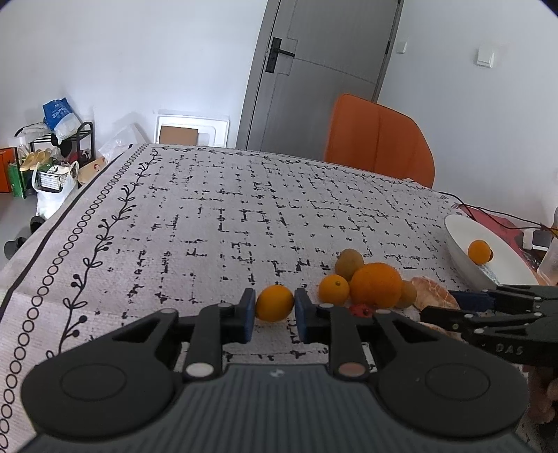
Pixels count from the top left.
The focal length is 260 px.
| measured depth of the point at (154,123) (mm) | 1413 |
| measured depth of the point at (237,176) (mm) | 349 |
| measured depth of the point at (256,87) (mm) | 1403 |
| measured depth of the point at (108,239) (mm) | 189 |
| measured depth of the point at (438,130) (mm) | 1061 |
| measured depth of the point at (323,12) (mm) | 1152 |
